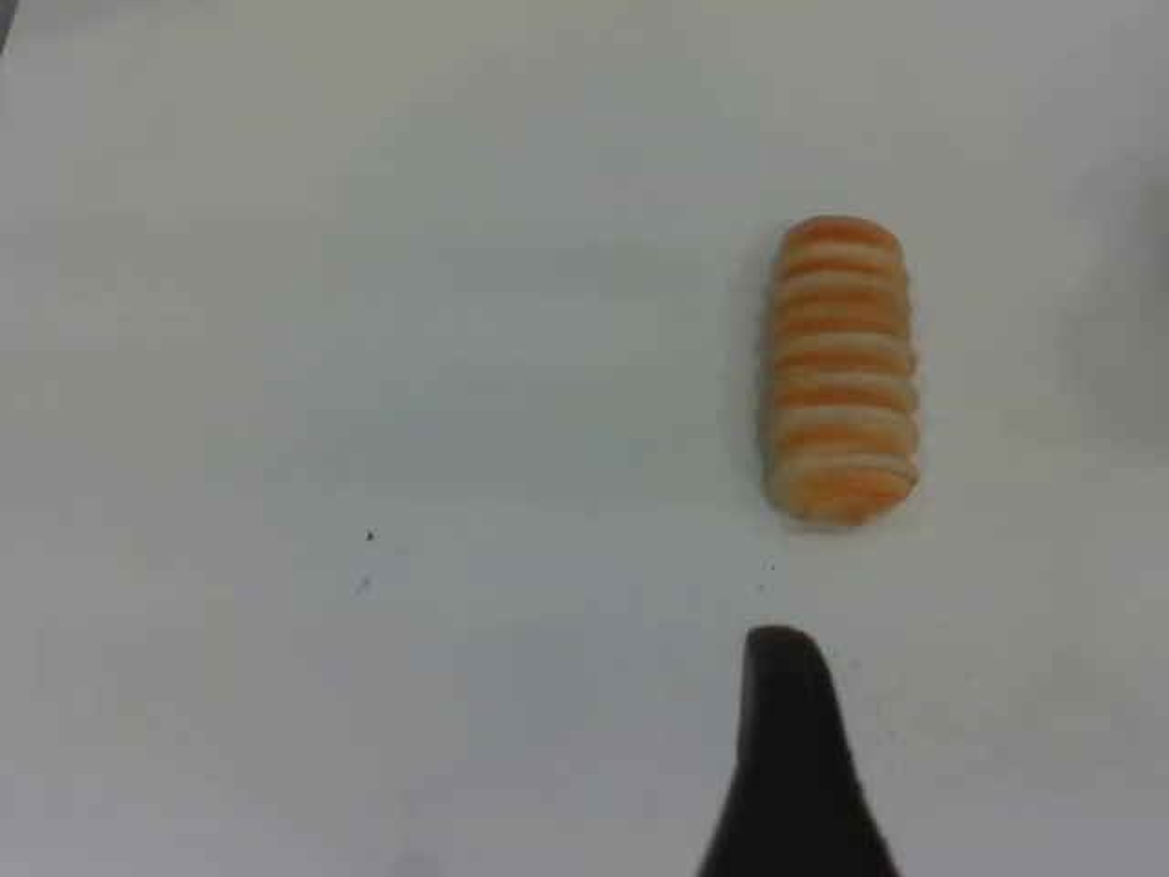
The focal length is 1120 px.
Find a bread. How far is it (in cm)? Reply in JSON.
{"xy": [837, 369], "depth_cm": 47.3}
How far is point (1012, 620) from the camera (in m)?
0.47
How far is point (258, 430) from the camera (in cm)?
48.4
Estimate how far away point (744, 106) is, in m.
0.58
